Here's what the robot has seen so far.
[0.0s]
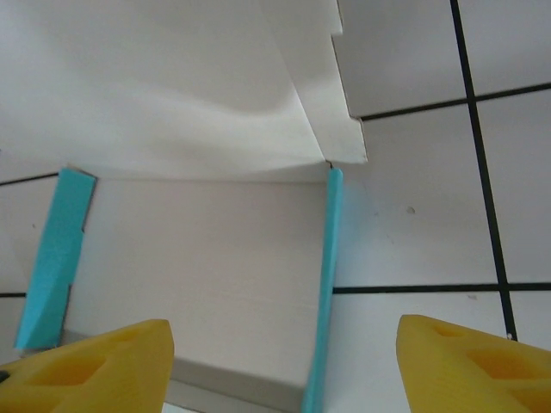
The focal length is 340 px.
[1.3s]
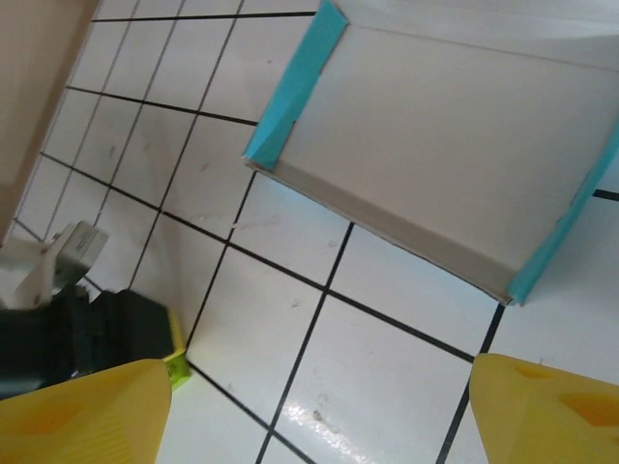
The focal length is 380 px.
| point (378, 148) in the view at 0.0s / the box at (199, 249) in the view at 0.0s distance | 0.128 m |
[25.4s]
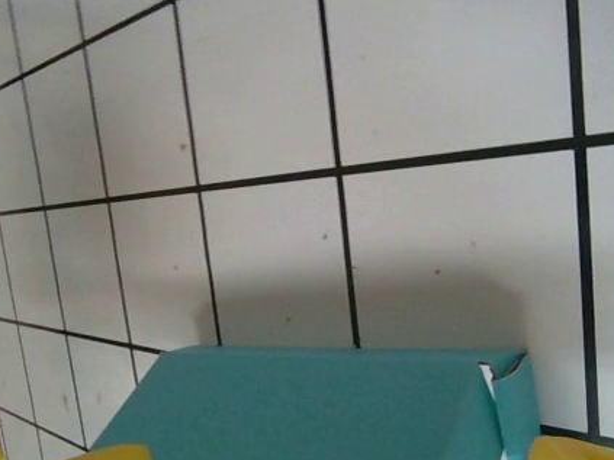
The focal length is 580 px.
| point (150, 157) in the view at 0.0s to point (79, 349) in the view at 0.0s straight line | 0.155 m |
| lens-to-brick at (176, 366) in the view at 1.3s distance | 0.296 m |
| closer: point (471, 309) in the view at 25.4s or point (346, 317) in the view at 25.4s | Point (471, 309) in the view at 25.4s |
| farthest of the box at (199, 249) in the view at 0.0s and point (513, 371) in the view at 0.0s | The box at (199, 249) in the view at 0.0s |
